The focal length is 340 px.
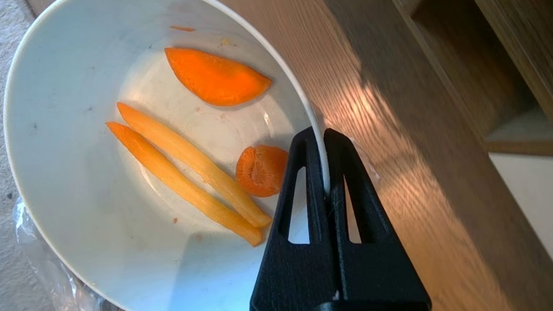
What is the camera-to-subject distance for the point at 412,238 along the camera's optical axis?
1.690ft

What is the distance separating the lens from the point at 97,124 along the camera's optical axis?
14.9cm

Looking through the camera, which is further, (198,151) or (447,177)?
(447,177)

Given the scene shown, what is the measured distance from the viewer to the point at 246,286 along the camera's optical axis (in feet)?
0.43

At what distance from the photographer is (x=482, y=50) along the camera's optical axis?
36.8 centimetres

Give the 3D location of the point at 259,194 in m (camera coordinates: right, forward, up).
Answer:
(-0.007, 0.146, -0.017)

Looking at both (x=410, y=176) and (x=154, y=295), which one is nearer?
(x=154, y=295)

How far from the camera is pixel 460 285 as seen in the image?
50.7 centimetres

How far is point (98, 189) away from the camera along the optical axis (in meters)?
0.15

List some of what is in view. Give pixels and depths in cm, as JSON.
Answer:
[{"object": "scraps", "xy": [177, 180], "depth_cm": 15.3}]

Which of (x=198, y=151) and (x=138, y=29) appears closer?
(x=138, y=29)

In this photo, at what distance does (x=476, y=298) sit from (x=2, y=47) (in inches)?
35.02

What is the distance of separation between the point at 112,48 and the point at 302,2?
0.47 meters

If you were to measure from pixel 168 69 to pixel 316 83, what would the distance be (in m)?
0.41

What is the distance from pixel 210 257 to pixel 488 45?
1.265 ft

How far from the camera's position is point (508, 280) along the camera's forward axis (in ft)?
1.63

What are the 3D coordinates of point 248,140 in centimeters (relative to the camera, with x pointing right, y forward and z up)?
(-1.2, 15.0, 0.6)

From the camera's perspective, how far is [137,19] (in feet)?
0.40
